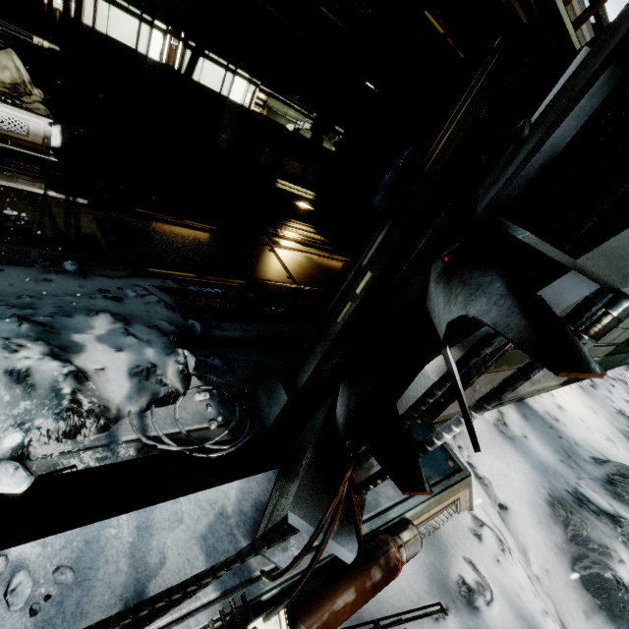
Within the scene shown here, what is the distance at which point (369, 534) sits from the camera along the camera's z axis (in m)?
2.21

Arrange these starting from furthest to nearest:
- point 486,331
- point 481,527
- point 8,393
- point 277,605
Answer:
point 481,527 > point 8,393 > point 277,605 > point 486,331

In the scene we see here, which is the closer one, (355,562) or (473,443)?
(473,443)

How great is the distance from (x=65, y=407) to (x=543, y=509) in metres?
4.93

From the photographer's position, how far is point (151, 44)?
21.5 ft

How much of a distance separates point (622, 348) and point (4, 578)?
36.1 feet

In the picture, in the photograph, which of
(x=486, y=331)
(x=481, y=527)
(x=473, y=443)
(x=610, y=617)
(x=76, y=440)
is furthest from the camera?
(x=610, y=617)

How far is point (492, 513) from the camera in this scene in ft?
11.3

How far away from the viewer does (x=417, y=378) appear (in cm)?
137

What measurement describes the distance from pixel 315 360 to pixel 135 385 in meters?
1.25

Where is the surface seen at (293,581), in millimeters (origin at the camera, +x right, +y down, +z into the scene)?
(-121, 1525, 1798)

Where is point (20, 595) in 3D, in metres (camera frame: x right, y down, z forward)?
(-1.19, 1.14, 1.28)

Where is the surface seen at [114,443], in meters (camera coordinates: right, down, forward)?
(-1.21, 0.78, 1.91)

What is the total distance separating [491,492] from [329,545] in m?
3.39

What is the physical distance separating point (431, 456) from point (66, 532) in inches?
114

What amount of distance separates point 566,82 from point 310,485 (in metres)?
1.71

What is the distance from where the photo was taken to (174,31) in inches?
253

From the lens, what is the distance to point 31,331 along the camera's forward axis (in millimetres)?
2041

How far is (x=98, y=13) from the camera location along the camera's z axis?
5969mm

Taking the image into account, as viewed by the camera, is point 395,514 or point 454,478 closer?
point 395,514

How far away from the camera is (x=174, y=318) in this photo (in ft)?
11.2

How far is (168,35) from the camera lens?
254 inches
